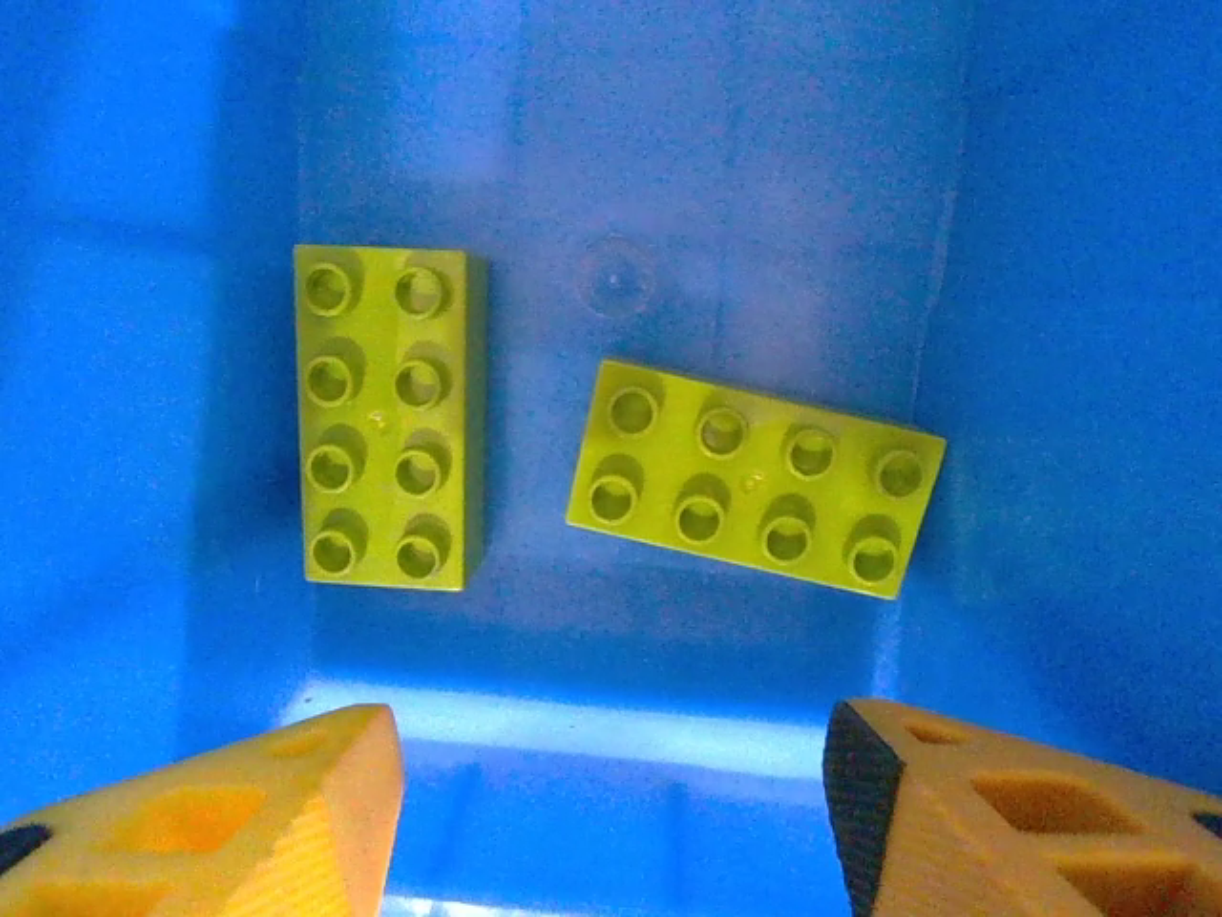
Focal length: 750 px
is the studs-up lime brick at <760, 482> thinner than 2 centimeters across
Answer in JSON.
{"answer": false}
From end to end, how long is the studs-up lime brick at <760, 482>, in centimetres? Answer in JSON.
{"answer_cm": 6}
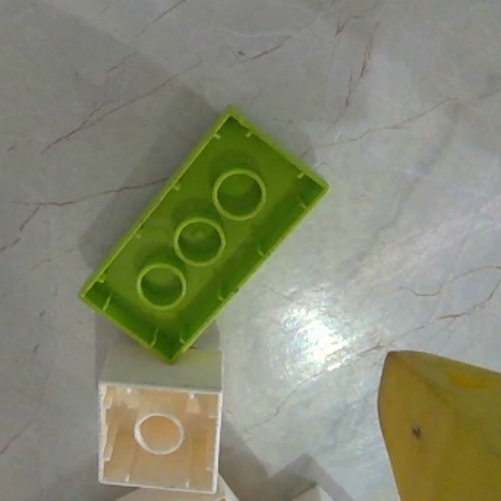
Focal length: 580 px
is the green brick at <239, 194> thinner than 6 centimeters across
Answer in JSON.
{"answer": true}
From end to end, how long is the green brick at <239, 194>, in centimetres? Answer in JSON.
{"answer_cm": 6}
